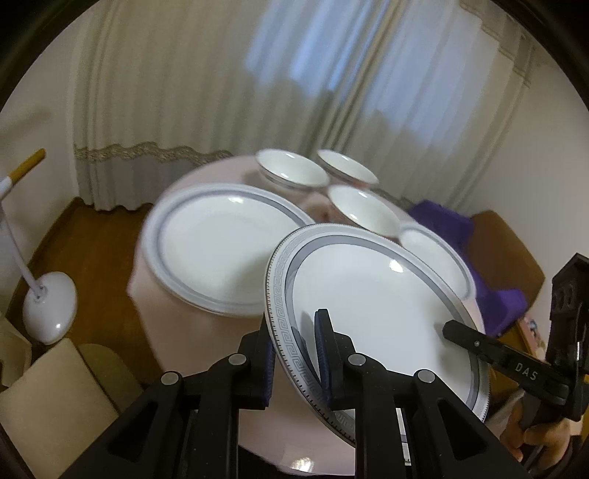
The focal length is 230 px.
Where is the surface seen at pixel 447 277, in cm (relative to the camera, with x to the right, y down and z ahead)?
(28.3, 2.8, 35.1)

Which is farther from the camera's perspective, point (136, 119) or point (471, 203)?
point (471, 203)

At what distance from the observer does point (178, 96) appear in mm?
811

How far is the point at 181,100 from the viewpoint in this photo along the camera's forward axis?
2.726 feet

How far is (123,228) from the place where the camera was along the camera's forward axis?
3.616 feet

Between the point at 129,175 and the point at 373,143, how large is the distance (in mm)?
1371

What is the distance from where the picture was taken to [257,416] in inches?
6.43

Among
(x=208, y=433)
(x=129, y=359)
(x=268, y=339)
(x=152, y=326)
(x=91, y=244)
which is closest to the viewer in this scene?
(x=208, y=433)

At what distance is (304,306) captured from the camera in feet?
0.457

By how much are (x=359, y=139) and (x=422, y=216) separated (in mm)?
592

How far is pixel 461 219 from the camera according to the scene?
122.0cm

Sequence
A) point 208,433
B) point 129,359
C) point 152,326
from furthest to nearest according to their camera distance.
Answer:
point 129,359
point 152,326
point 208,433

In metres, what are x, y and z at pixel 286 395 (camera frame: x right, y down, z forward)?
(-0.003, 0.119, 0.185)

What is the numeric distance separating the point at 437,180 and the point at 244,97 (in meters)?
1.241

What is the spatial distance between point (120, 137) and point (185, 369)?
129.2 centimetres

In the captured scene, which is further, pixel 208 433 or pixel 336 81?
pixel 336 81

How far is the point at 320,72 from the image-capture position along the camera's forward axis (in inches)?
32.11

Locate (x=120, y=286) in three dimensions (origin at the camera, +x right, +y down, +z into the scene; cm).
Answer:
(-78.5, 11.8, 88.0)

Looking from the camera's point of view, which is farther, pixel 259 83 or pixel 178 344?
pixel 259 83

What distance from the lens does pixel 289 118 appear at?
0.987 m

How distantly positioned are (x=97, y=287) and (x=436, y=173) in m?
1.990

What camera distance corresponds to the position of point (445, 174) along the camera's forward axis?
1.205 meters

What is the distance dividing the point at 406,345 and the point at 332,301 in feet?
0.227
